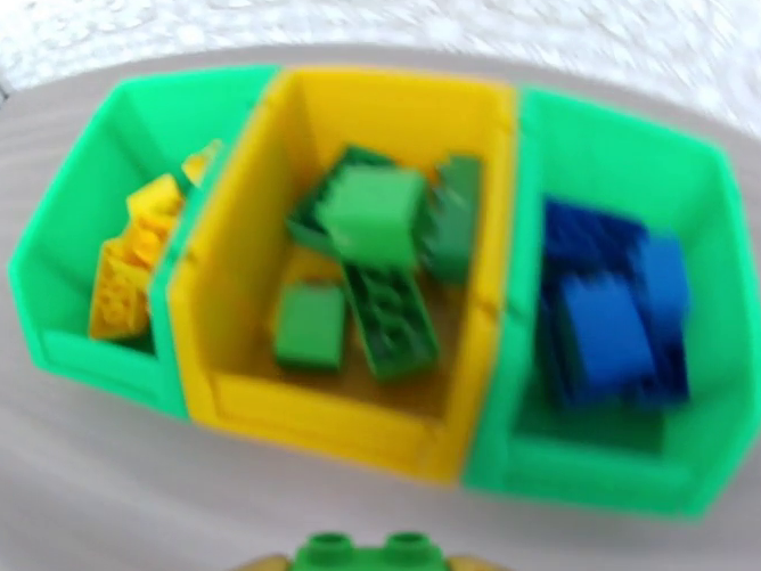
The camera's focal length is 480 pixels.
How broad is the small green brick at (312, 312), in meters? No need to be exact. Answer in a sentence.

From the image, the width of the small green brick at (312, 312) is estimated at 0.03 meters.

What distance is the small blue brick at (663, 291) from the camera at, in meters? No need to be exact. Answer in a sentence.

From where the picture was taken, the small blue brick at (663, 291) is about 0.17 meters away.

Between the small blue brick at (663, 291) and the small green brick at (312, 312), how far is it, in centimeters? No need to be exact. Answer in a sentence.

Measured point to point, the small green brick at (312, 312) and the small blue brick at (663, 291) are 16 centimeters apart.

